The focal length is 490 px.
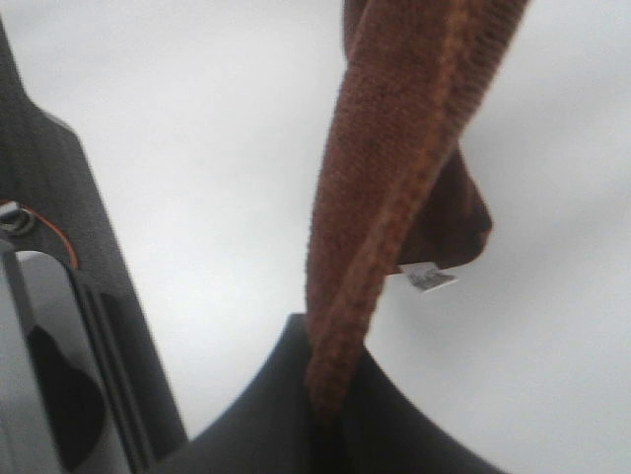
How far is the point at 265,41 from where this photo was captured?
0.344 meters

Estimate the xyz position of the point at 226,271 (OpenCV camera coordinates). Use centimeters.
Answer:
(-5.1, 2.9, 27.9)

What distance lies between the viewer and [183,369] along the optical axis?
0.257 meters

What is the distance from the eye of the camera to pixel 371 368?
8.9 centimetres

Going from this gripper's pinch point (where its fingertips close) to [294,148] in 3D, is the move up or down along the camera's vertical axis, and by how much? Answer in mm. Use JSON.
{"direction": "up", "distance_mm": 77}

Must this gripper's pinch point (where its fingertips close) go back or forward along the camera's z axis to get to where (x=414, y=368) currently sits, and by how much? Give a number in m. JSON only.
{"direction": "forward", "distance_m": 0.146}

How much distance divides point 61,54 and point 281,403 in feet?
1.047

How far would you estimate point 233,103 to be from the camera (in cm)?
32.3

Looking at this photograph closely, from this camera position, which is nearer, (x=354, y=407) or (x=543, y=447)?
(x=354, y=407)

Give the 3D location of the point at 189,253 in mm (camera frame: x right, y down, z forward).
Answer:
(-72, 19, 281)

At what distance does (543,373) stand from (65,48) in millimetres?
350

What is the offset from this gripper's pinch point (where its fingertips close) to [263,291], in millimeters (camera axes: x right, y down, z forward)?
(-29, 9, 157)

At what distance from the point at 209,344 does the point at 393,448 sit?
211 mm

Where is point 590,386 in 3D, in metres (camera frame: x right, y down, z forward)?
(0.150, 0.091, 0.273)

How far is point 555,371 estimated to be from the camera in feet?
0.900

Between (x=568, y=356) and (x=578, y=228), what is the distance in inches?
3.08

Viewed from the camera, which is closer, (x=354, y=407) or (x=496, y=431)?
(x=354, y=407)

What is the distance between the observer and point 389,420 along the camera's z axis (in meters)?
0.073

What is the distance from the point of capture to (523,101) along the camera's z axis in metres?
0.332

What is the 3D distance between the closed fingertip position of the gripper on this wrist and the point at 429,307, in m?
0.174

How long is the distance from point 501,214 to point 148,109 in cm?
23.0

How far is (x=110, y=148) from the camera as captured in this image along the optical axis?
0.300 metres

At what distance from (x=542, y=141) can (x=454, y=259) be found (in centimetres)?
10.3

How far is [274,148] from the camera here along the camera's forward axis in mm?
314

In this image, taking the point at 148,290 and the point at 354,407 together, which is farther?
the point at 148,290
